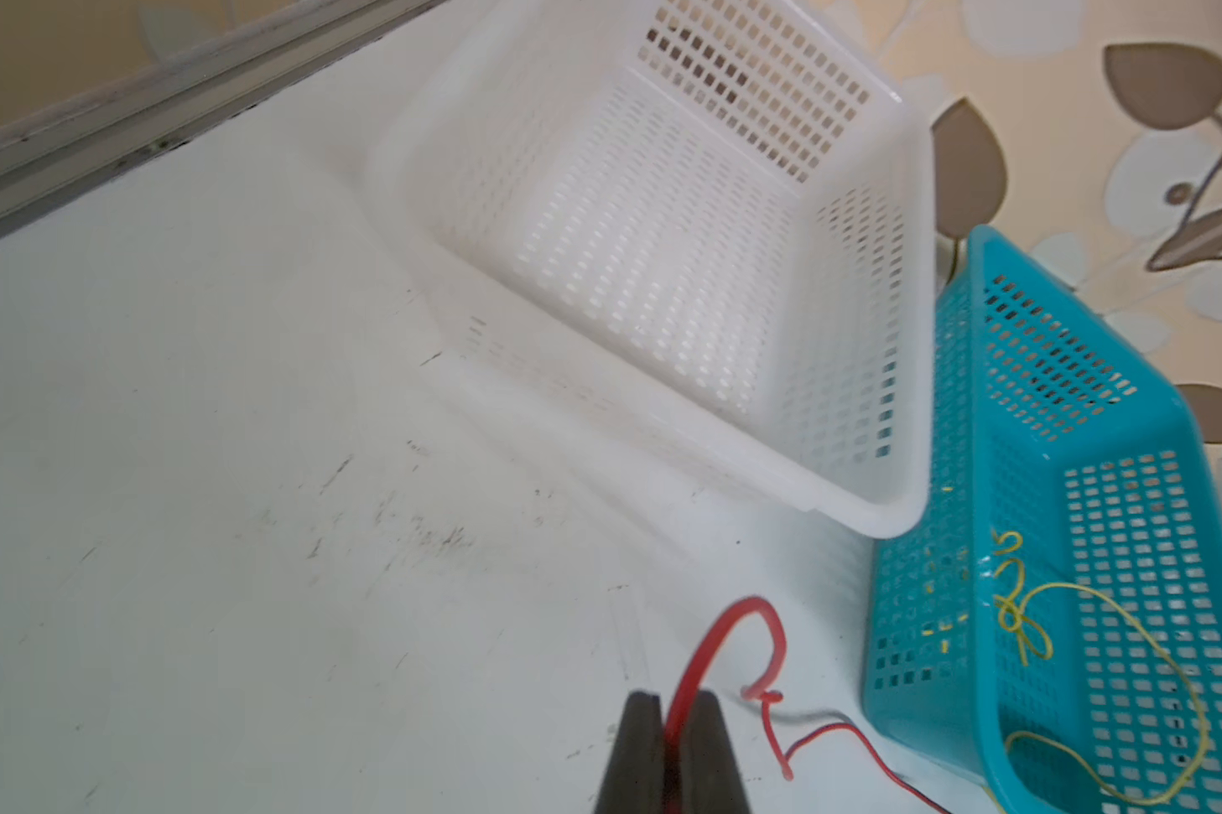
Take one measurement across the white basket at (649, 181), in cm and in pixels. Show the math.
Real size ≈ 26.1 cm
Edge pixels: (468, 40), (930, 415)
Apparent size = √((930 - 468)² + (415 - 40)²) = 595 px
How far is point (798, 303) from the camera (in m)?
0.41
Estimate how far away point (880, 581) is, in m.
0.35
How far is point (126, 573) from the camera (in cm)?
20.0
